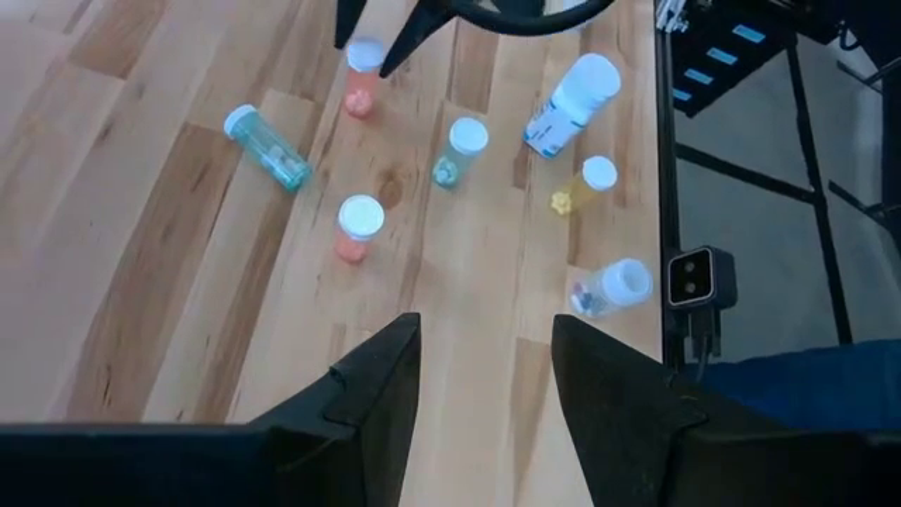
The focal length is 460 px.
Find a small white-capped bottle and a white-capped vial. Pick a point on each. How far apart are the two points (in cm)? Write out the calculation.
Small white-capped bottle: pixel (617, 288), depth ≈ 32.1 cm
White-capped vial: pixel (468, 138), depth ≈ 31.9 cm
Gap in the image plane ≈ 14.8 cm
Depth gap = 32.1 - 31.9 = 0.2 cm
Total distance = sqrt(gap in the image plane^2 + depth gap^2) = sqrt(14.8^2 + 0.2^2) = 14.8 cm
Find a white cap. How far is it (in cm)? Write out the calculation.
Position in the image: (361, 213)
Opposite edges: (345, 232), (377, 200)
Size in pixels = sqrt((377 - 345)^2 + (232 - 200)^2) = 45 px
Physical size ≈ 2.8 cm
Distance from the camera = focal length * physical size / size in pixels = 460 * 2.8 / 45 = 28.6 cm
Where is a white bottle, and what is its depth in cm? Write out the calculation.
Position in the image: (589, 85)
Opposite edges: (533, 146), (610, 62)
Size in pixels = sqrt((610 - 533)^2 + (146 - 62)^2) = 114 px
Physical size ≈ 9.0 cm
Distance from the camera = focal length * physical size / size in pixels = 460 * 9.0 / 114 = 36.3 cm
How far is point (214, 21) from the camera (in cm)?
35.4
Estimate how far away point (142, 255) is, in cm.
28.8
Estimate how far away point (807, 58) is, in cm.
229.3
